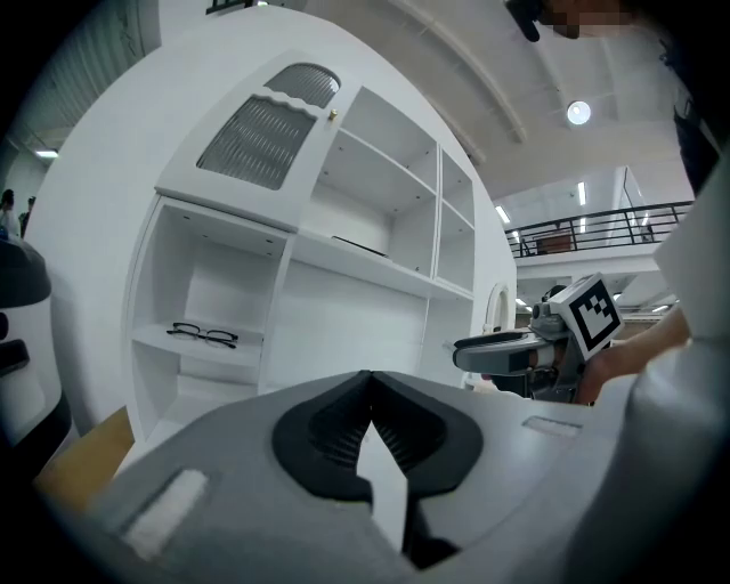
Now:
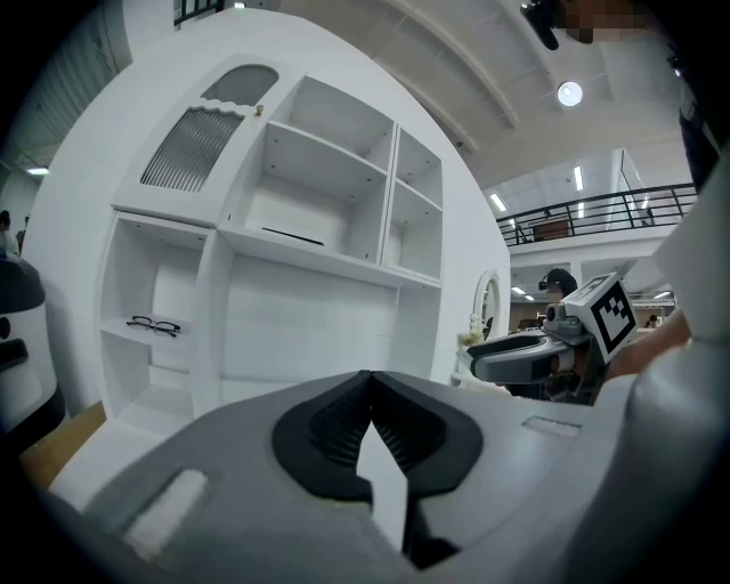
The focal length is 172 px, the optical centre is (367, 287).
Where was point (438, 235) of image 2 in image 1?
[470, 252]
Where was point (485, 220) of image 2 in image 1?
[496, 234]
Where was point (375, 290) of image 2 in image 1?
[410, 299]
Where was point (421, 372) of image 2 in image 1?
[452, 376]
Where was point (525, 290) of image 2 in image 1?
[526, 301]
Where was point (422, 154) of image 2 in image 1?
[455, 173]
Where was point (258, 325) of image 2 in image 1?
[304, 332]
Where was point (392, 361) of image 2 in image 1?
[421, 368]
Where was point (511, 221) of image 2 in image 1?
[515, 234]
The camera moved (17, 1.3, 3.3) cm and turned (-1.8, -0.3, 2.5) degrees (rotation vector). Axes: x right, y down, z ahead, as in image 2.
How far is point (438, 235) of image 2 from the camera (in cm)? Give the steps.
Match in image 1: (470, 252)
Lens distortion: too large to triangulate
Estimated depth: about 65.5 cm
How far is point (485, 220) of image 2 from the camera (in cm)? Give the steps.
Match in image 1: (496, 234)
Lens distortion: too large to triangulate
Estimated depth: about 148.8 cm
